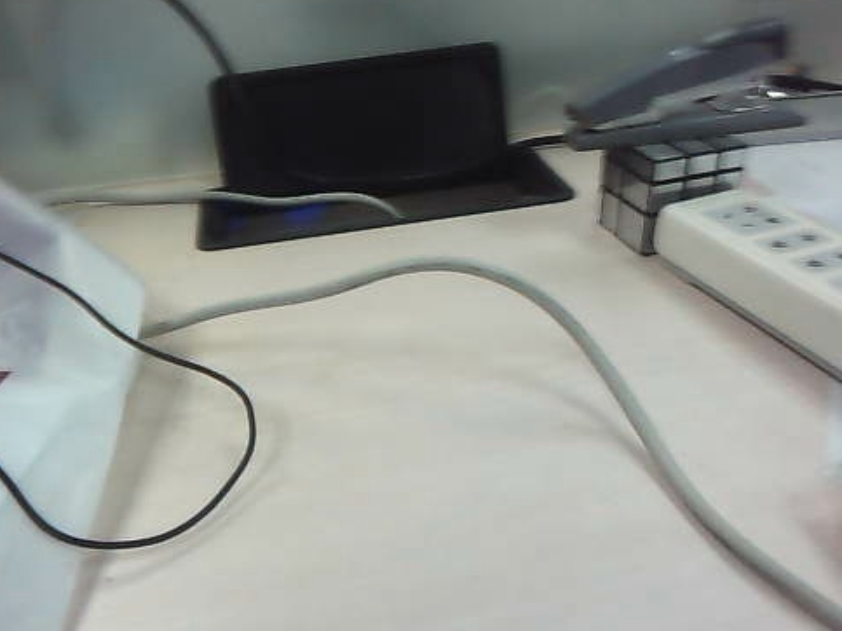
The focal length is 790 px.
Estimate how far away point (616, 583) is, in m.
0.273
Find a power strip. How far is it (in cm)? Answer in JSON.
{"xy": [814, 286], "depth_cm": 35.5}
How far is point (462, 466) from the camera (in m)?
0.329
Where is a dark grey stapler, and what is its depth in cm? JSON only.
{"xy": [694, 94], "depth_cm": 44.6}
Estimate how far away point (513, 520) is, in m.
0.302
